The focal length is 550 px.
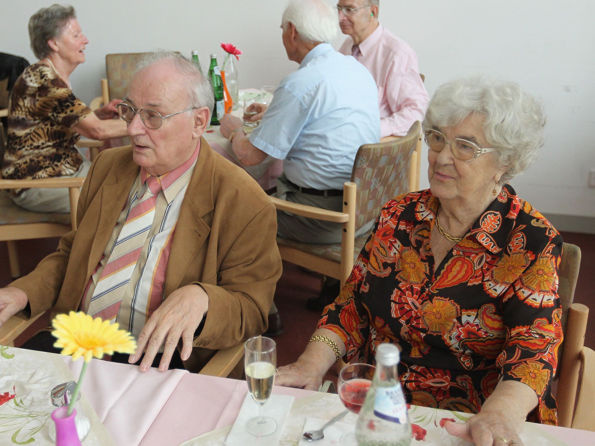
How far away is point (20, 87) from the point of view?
2.59m

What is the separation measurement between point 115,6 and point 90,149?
49.8 inches

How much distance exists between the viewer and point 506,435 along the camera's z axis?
0.96m

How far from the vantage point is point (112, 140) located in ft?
9.98

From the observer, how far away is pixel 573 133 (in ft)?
12.0

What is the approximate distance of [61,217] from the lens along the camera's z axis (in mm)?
2586

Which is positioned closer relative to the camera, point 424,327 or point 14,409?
point 14,409

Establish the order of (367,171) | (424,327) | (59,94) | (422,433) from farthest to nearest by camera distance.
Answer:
(59,94), (367,171), (424,327), (422,433)

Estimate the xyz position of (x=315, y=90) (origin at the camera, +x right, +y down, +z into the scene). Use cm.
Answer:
(7, -56, 230)

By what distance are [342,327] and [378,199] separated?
91 cm

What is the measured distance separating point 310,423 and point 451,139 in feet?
2.42

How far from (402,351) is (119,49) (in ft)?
12.0

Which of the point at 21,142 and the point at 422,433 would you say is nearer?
the point at 422,433

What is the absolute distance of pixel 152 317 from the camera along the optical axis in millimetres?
1283

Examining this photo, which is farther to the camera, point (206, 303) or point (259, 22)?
point (259, 22)

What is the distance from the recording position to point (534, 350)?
1175mm

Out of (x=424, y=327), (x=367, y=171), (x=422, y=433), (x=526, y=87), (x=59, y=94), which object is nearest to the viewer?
(x=422, y=433)

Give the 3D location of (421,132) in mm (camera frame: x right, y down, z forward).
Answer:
(715, -526, 3171)

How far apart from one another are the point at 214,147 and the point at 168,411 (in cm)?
170

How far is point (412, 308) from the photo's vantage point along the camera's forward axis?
1356 millimetres

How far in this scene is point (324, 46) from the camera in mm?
2461

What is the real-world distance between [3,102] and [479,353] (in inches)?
144

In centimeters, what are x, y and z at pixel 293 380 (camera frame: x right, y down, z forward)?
(-1, 36, 128)
